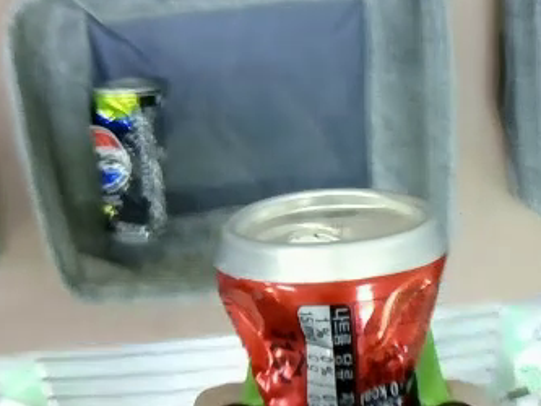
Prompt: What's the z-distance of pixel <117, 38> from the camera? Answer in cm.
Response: 41.4cm.

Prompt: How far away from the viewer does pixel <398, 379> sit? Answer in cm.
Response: 11.3cm.

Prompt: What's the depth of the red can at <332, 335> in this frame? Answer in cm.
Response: 10.8cm.

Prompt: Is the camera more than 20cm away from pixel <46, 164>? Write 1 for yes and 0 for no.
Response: 1

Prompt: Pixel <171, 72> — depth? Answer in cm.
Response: 42.8cm.

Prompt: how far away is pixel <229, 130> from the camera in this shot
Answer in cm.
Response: 44.8cm.

